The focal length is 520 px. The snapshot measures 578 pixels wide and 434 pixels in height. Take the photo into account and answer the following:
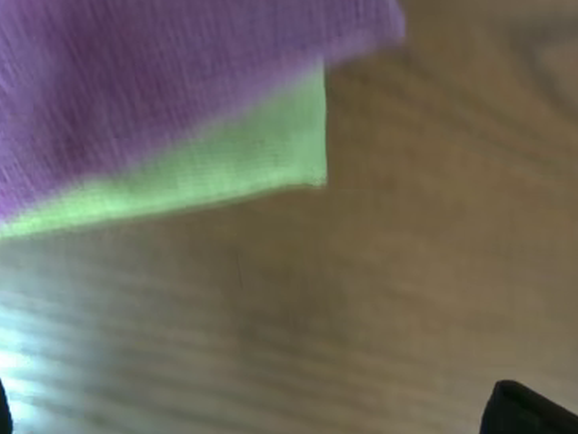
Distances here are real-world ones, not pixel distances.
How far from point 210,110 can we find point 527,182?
0.691 feet

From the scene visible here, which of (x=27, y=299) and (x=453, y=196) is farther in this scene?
(x=453, y=196)

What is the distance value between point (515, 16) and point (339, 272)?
0.524 feet

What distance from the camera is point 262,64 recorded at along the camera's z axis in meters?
0.156

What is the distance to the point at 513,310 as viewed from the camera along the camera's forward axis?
309mm

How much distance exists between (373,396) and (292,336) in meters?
0.063

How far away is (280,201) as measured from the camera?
0.832ft

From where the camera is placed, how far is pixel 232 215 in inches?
9.74

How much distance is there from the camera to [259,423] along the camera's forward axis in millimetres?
272

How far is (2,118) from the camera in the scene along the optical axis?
136mm

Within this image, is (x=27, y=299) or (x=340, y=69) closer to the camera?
(x=27, y=299)

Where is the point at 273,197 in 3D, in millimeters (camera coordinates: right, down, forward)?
(-8, -9, 252)

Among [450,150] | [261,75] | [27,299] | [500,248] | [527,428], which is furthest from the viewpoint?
[500,248]

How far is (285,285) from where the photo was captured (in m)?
0.262

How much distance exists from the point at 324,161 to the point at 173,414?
148mm

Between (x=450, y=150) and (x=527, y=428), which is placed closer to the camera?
(x=527, y=428)

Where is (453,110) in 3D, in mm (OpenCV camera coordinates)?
(83, -55, 275)

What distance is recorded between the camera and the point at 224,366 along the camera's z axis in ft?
0.853

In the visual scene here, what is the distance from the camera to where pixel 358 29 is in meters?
0.163

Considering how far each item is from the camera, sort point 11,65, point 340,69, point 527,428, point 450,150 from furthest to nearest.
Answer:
point 450,150 → point 340,69 → point 11,65 → point 527,428

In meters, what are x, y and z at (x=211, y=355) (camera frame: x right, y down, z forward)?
(-0.039, 0.070, 0.257)

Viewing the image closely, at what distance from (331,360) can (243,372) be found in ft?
0.157
